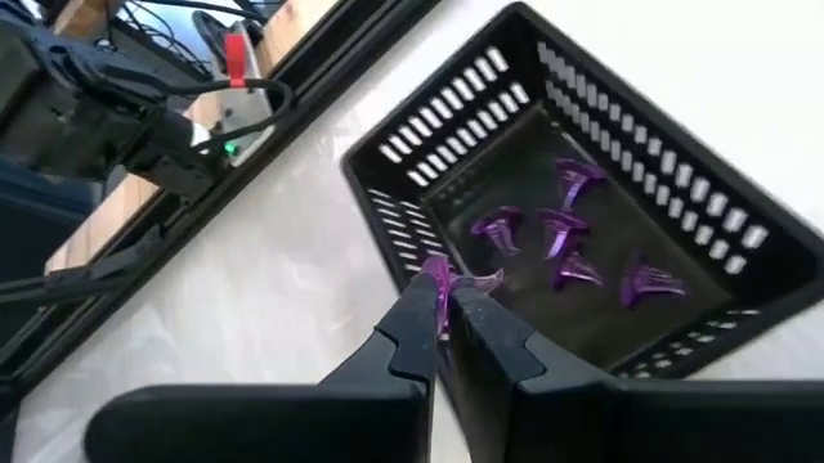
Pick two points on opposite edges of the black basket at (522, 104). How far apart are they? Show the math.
Physical size ≈ 15.6 cm
Edges: (405, 100), (725, 353)
Size in pixels = √((725 - 405)² + (353 - 100)²) = 408 px
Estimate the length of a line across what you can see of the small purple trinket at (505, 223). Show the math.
Physical size ≈ 2.0 cm
Edges: (493, 243), (515, 208)
Size in pixels = √((515 - 493)² + (243 - 208)²) = 41 px
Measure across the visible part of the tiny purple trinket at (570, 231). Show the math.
Physical size ≈ 1.8 cm
Edges: (547, 234), (588, 229)
Size in pixels = √((588 - 547)² + (234 - 229)²) = 41 px
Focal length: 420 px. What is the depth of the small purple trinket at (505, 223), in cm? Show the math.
Depth = focal length · physical size / size in pixels = 420 · 2.0 / 41 = 20.5 cm
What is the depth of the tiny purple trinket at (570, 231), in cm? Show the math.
Depth = focal length · physical size / size in pixels = 420 · 1.8 / 41 = 18.4 cm
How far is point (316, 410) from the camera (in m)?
0.034
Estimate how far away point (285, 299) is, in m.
0.285
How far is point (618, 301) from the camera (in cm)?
16.8
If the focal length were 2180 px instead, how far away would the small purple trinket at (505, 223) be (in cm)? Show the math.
Depth = focal length · physical size / size in pixels = 2180 · 2.0 / 41 = 106.3 cm
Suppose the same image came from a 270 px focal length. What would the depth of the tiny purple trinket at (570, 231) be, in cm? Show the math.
Depth = focal length · physical size / size in pixels = 270 · 1.8 / 41 = 11.9 cm
